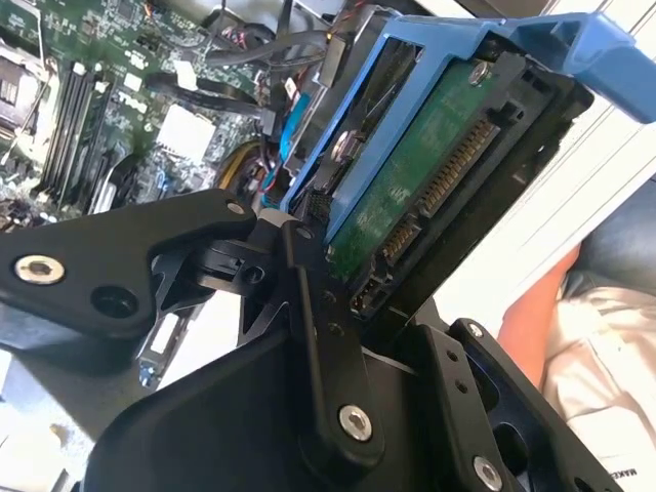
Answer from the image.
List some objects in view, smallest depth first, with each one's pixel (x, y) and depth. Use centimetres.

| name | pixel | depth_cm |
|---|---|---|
| black cable | [319, 38] | 18.6 |
| black cable | [220, 104] | 21.8 |
| black cable | [153, 80] | 24.4 |
| blue cable | [291, 125] | 30.1 |
| black cable | [262, 146] | 32.8 |
| black cable | [259, 32] | 34.2 |
| black cable | [223, 42] | 34.7 |
| black cable | [212, 27] | 34.8 |
| green motherboard | [123, 40] | 35.0 |

